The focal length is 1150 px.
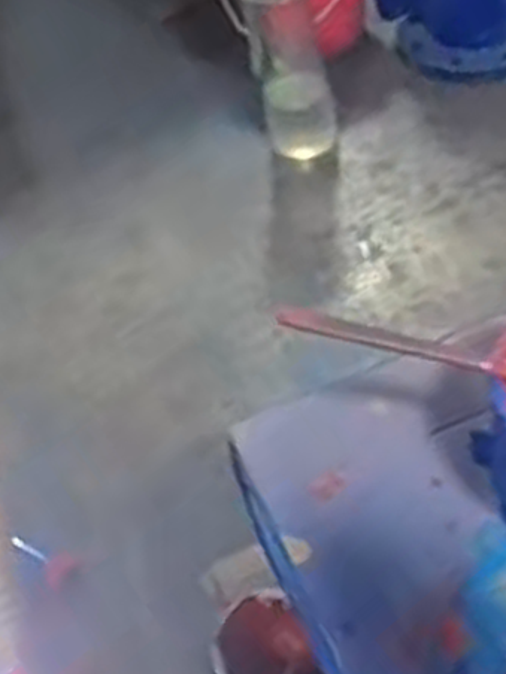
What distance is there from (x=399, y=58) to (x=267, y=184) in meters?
0.309

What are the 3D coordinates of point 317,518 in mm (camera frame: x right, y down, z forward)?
(42, 116, 743)

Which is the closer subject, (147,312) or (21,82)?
(147,312)

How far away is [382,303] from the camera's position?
1195 millimetres

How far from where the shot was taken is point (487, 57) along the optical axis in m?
1.428

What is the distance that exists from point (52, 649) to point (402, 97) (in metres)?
0.758

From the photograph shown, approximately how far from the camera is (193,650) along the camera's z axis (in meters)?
0.945

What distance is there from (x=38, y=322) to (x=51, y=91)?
55.5cm

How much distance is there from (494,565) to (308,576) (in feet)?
0.378

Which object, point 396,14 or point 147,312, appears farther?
point 396,14

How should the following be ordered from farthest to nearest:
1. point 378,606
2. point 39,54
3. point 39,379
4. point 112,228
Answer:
point 39,54 > point 112,228 > point 39,379 > point 378,606

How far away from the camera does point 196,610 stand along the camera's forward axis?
973mm

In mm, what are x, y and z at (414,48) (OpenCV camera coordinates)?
(209, -376, 1476)

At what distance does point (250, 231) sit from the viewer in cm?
129.2

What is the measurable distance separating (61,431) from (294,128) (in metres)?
0.468

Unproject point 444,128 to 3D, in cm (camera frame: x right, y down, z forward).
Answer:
(22.3, -24.3, 132.5)

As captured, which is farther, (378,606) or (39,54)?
(39,54)

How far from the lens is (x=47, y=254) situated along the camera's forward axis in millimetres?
1334

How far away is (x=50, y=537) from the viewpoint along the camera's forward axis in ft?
3.453

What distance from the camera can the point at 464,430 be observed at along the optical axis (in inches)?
30.30

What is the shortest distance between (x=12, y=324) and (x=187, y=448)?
0.282m

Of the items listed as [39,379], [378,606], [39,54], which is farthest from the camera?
[39,54]

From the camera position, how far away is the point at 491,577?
0.701 m
